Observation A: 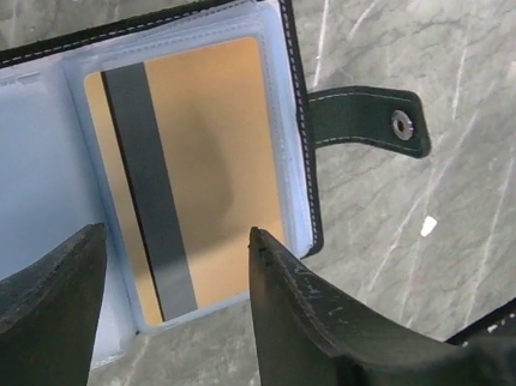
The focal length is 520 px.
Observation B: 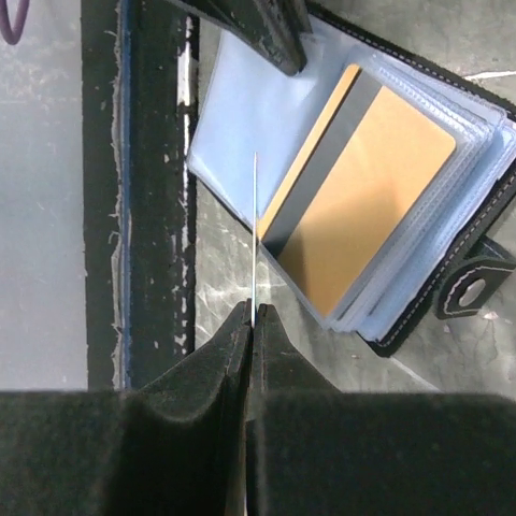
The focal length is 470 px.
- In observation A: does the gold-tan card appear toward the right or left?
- Left
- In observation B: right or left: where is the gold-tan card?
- Right
